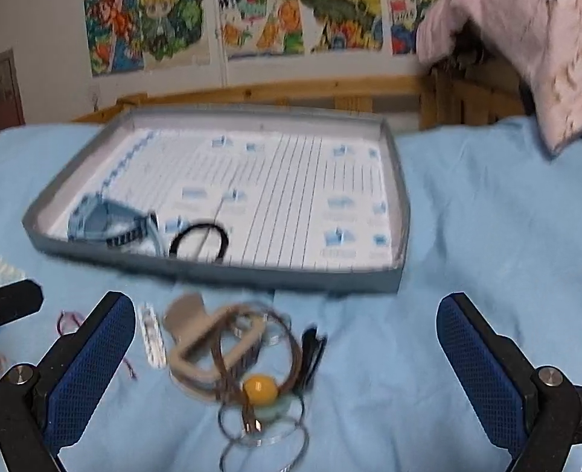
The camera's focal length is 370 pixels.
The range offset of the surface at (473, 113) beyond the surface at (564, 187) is 58.5 centimeters.
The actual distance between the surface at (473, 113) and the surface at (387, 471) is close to 94.9 centimeters.
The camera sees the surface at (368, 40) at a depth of 103.1 centimeters.
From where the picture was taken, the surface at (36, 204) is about 31.5 centimeters away.
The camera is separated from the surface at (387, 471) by 13.1 centimeters.
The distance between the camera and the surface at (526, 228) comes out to 24.2 centimeters.
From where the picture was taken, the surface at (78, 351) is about 7.4 centimeters away.
